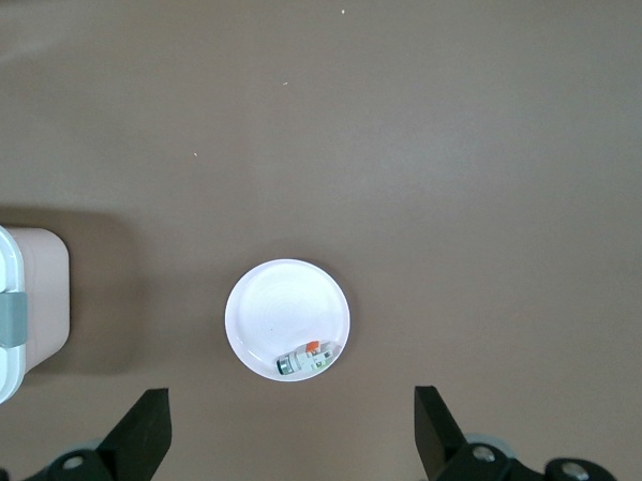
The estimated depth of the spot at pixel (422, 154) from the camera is 599 millimetres.
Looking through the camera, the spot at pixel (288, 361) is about 607 millimetres away.
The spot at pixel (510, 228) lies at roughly 602 millimetres from the camera.
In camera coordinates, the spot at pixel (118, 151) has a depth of 617 millimetres.
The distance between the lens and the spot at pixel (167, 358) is 641 millimetres.
